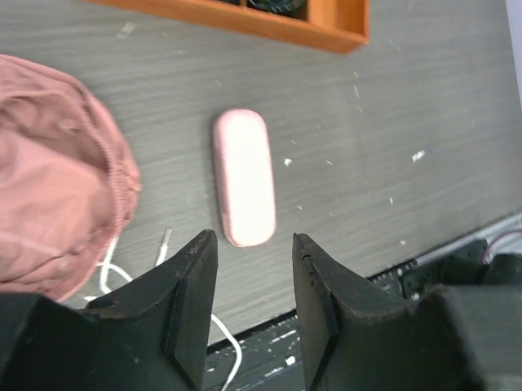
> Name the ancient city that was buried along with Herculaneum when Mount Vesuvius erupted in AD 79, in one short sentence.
The city was Pompeii.
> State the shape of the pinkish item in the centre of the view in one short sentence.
It is a long rectangle with rounded corners.
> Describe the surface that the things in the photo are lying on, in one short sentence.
They are lying on a flat grey surface with a few small pale specks on it.
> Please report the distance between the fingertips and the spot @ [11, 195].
Around 0.293 m.
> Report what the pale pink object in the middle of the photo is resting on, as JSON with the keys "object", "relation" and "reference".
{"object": "pale pink object", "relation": "on", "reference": "grey surface"}
